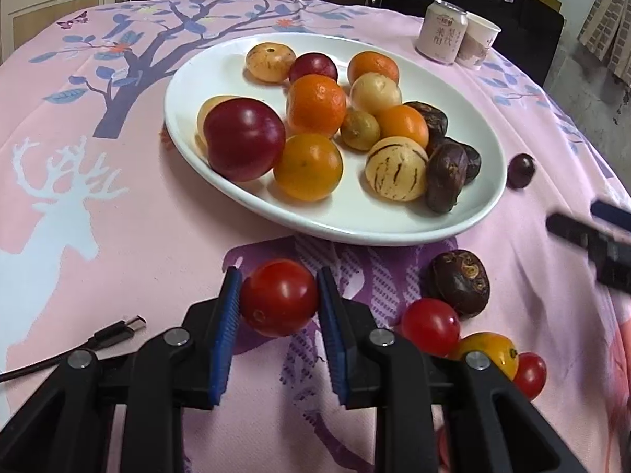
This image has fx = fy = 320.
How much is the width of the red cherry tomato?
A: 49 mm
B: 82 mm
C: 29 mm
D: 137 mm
C
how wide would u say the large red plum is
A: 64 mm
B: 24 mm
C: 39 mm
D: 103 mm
C
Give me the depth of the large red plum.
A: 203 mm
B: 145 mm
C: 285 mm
B
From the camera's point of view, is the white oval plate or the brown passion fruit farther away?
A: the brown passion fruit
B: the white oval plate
B
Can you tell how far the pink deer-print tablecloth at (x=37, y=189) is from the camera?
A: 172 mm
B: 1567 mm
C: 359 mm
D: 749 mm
A
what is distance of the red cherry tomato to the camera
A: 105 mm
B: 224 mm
A
